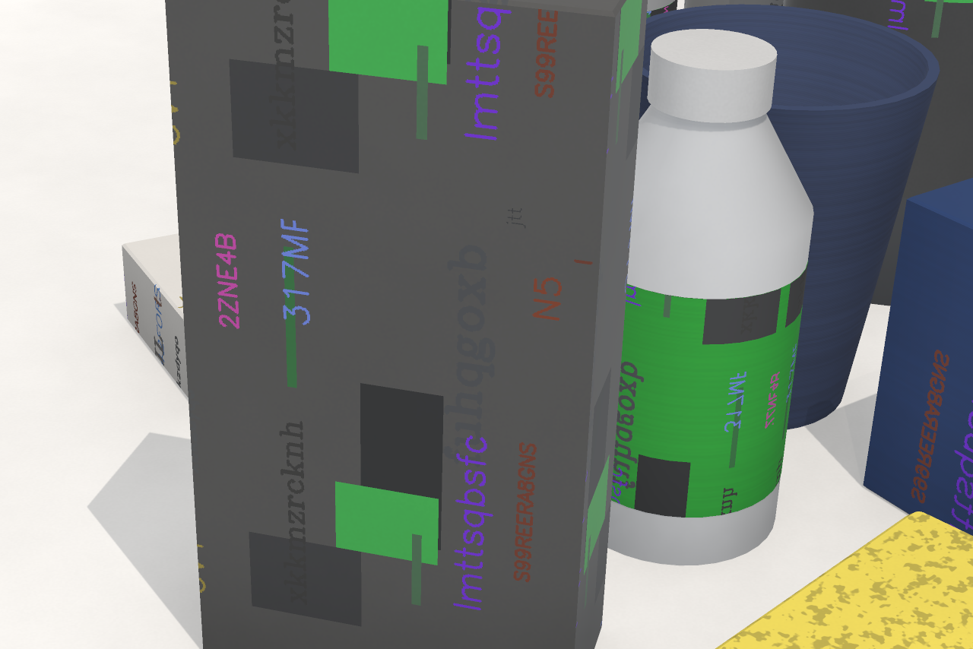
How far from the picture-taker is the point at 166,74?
0.770 m

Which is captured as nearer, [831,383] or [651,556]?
[651,556]

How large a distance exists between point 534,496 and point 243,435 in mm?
66

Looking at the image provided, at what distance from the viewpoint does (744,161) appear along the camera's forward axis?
0.416 metres

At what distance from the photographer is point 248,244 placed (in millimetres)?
364

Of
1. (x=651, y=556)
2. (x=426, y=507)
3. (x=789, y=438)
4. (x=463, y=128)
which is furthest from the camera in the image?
(x=789, y=438)

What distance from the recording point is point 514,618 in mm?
390

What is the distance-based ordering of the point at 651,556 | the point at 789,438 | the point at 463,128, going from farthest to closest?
1. the point at 789,438
2. the point at 651,556
3. the point at 463,128

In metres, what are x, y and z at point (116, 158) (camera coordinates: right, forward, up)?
(-0.144, 0.685, 0.065)

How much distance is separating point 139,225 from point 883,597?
33.0 centimetres

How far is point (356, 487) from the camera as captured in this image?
0.385 metres

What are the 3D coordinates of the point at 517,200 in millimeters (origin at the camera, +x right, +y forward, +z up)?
(6, 344, 24)

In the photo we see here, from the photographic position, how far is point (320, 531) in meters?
0.393

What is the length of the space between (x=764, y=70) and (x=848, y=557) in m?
0.117

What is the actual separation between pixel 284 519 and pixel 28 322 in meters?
0.202

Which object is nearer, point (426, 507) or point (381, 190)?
point (381, 190)

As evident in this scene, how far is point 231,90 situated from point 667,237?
0.118 m

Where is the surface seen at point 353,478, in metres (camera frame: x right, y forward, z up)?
(-0.029, 0.384, -0.034)

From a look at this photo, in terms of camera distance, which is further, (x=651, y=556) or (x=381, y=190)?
(x=651, y=556)

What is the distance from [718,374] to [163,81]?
1.325 feet

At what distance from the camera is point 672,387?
43.2 cm

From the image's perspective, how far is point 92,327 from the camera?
0.562 m

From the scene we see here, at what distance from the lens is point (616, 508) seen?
455 mm
